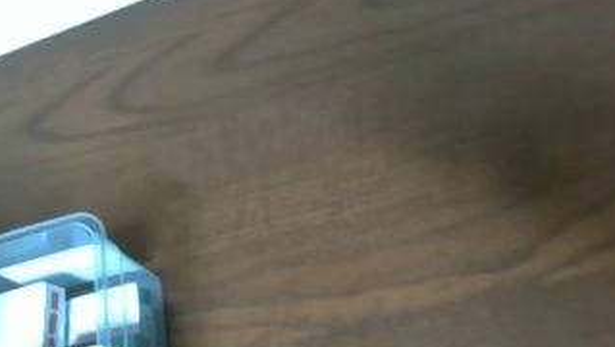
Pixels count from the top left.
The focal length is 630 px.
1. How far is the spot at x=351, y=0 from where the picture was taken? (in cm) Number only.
52.9
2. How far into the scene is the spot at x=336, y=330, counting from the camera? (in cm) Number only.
41.6
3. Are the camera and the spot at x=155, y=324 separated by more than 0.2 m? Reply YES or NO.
YES
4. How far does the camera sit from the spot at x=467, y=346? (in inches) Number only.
15.3
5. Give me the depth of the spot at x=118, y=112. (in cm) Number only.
55.3
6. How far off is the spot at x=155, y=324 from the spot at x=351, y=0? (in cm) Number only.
30.3
